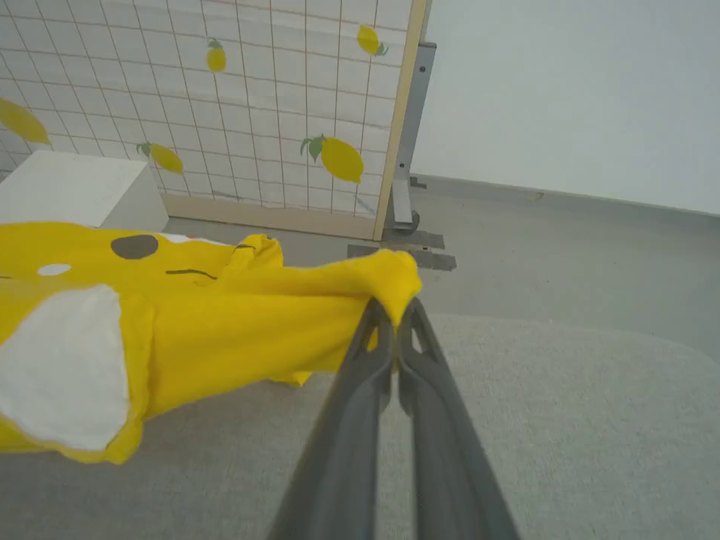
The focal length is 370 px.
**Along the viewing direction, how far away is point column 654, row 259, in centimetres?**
around 93.3cm

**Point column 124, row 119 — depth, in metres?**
around 0.676m

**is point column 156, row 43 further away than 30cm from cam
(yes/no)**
yes

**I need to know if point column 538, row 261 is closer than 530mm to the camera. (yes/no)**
no

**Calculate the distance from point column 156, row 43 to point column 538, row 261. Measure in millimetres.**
around 881mm

